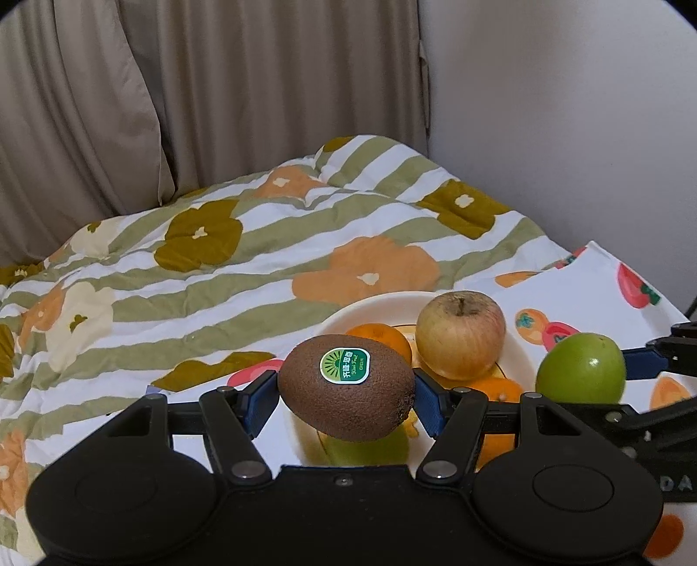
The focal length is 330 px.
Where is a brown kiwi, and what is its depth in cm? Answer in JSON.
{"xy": [349, 411], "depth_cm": 12.1}
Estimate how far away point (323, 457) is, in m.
0.198
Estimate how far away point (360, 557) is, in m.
0.039
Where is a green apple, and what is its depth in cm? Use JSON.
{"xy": [584, 368], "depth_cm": 12.2}
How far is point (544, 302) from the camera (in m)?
0.318
